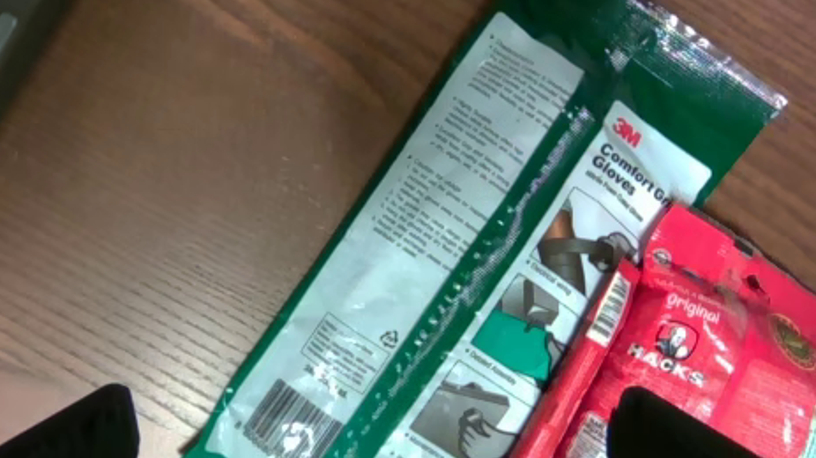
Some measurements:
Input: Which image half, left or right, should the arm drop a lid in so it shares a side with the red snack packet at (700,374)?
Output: Right.
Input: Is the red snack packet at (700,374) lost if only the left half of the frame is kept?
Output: Yes.
